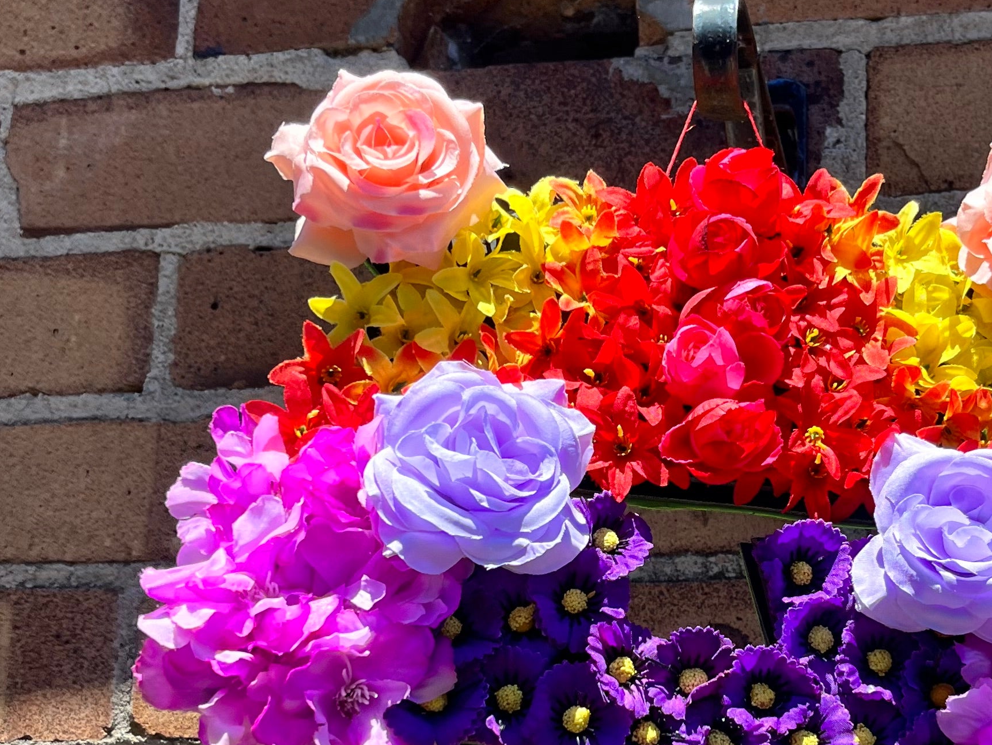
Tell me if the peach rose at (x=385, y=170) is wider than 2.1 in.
Yes.

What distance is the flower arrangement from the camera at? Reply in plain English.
Along the camera's viewing axis, the flower arrangement is 28.3 in out.

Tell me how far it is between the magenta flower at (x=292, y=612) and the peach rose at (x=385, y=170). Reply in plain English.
The direct distance between the magenta flower at (x=292, y=612) and the peach rose at (x=385, y=170) works out to 7.7 in.

